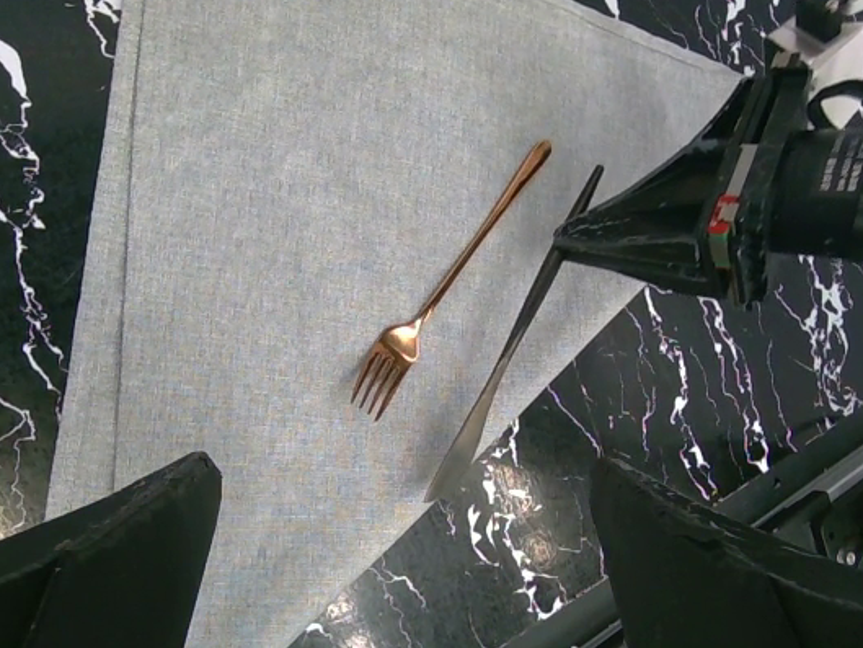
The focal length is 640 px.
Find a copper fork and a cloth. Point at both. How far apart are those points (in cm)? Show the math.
Copper fork: pixel (393, 351), depth ~ 34.5 cm
Cloth: pixel (310, 150), depth ~ 33.3 cm
Gap across the image ~ 11.3 cm
Depth gap = 34.5 - 33.3 = 1.2 cm
Total distance = sqrt(gap across the image**2 + depth gap**2) = sqrt(11.3**2 + 1.2**2) = 11.4 cm
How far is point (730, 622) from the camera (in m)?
0.088
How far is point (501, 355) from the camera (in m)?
0.366
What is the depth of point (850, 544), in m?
0.494
